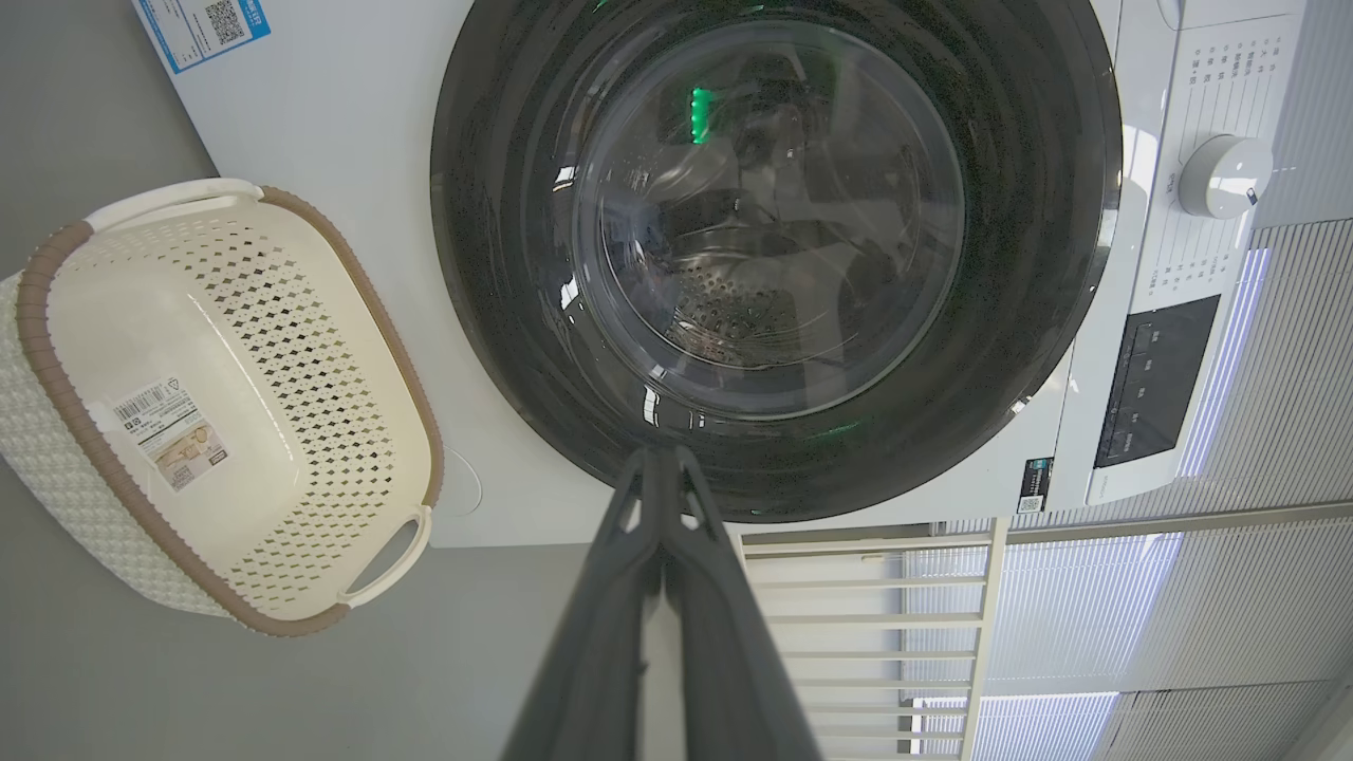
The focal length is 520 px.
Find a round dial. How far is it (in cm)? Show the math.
Position in the image: (1223, 173)
Edges: (1218, 219), (1231, 134)
Size in pixels = √((1231 - 1218)² + (219 - 134)²) = 86 px
Real size ≈ 5.1 cm
Distance from the camera = focal length × real size / size in pixels = 520 × 5.1 / 86 = 30.8 cm
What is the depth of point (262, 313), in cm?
43.2
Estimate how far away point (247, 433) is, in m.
0.442
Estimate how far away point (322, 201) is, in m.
0.418
